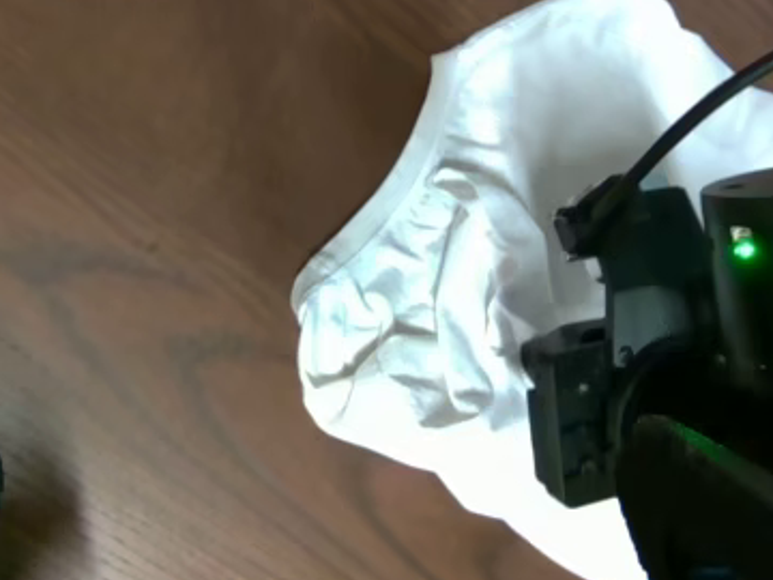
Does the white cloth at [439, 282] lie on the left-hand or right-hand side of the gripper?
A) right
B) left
A
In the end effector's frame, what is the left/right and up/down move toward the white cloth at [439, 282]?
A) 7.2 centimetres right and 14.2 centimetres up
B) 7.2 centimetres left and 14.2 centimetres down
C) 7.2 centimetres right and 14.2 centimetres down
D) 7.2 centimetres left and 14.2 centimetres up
C
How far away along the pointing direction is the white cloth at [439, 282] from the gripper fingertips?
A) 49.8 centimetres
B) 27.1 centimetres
B
